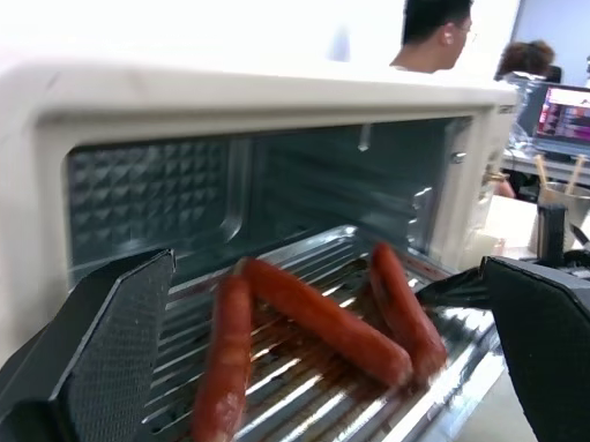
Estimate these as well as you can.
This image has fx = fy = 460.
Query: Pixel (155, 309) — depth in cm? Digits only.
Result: 9.3
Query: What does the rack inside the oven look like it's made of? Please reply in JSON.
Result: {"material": "metal"}
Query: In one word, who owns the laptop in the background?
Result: Unknown
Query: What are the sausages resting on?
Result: The sausages are resting on a metal rack in the oven.
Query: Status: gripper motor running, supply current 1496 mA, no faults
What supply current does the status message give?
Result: 1496 mA
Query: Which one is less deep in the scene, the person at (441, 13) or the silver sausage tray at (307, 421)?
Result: silver sausage tray
